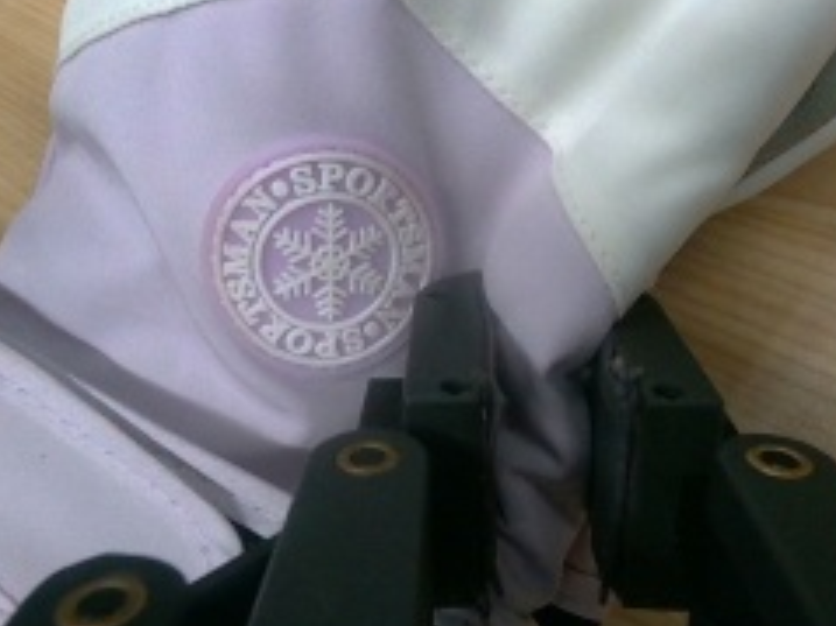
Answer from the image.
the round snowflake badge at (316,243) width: 2.4cm
